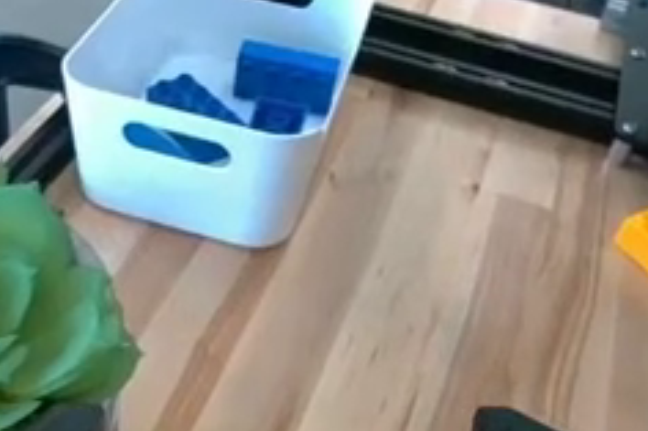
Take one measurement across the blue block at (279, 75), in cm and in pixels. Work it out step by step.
Real size ≈ 6.3 cm
Opposite edges: (238, 67), (335, 87)
Size in pixels = √((335 - 238)² + (87 - 67)²) = 99 px
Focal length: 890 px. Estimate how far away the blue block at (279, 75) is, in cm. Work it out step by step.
Distance from the camera = focal length × real size / size in pixels = 890 × 6.3 / 99 = 56.6 cm
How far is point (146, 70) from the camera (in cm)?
55.6
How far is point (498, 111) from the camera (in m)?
0.608
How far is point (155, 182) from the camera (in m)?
0.475
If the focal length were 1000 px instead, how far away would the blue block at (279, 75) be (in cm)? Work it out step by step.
Distance from the camera = focal length × real size / size in pixels = 1000 × 6.3 / 99 = 63.6 cm
